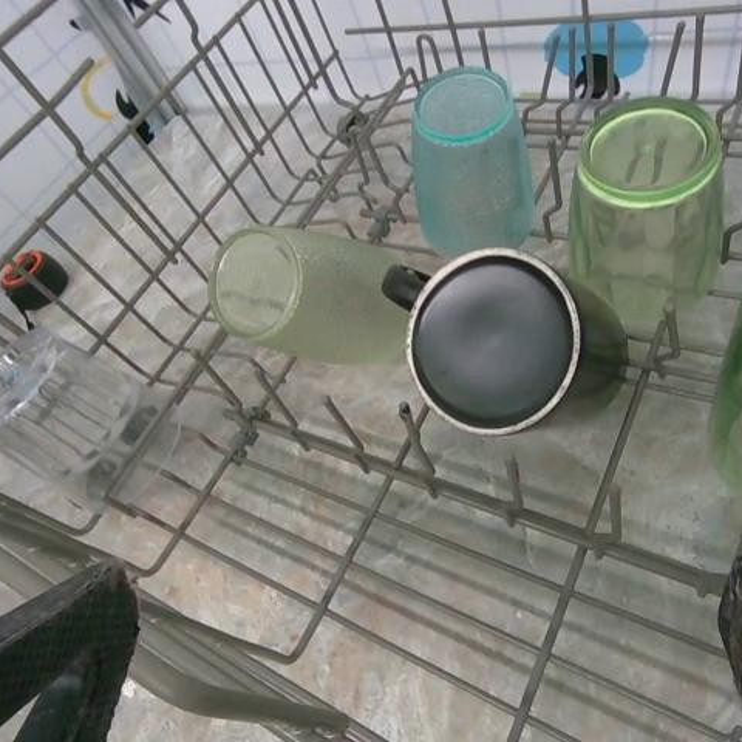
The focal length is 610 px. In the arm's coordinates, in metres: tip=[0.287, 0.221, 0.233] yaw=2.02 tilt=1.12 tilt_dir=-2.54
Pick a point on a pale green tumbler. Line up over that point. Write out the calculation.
Pale green tumbler: at (296, 292)
Where the gripper would land: (577, 740)
Gap right in the image ≈ -0.093 m
Gap up in the image ≈ 0.178 m
Image right, in the arm's axes = (cos(yaw), sin(yaw)) = (cos(2.02), sin(2.02)) = (-0.434, 0.901)
Image up, in the arm's axes = (-sin(yaw), cos(yaw)) = (-0.901, -0.434)
Move = gap right · image right + gap up · image up = -0.093 · (-0.434, 0.901) + 0.178 · (-0.901, -0.434) = (-0.120, -0.161) m
Goal = tip + move = (0.287, 0.221) + (-0.120, -0.161) = (0.167, 0.060) m
Distance to move = √((-0.120)² + (-0.161)²) = 0.201 m
Already lined up (within 0.02 m)? 0.201 ≥ 0.02, so no
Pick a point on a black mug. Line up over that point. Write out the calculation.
Black mug: at (512, 343)
Where the gripper would land: (577, 740)
Gap right in the image ≈ 0.006 m, ignoring height (the point only appears left of the landing spot because of the viewpoint)
Gap up in the image ≈ 0.134 m
Image right, in the arm's axes = (cos(yaw), sin(yaw)) = (cos(2.02), sin(2.02)) = (-0.434, 0.901)
Image up, in the arm's axes = (-sin(yaw), cos(yaw)) = (-0.901, -0.434)
Move = gap right · image right + gap up · image up = 0.006 · (-0.434, 0.901) + 0.134 · (-0.901, -0.434) = (-0.123, -0.053) m
Goal = tip + move = (0.287, 0.221) + (-0.123, -0.053) = (0.164, 0.168) m
Distance to move = √((-0.123)² + (-0.053)²) = 0.134 m
Already lined up (within 0.02 m)? 0.134 ≥ 0.02, so no
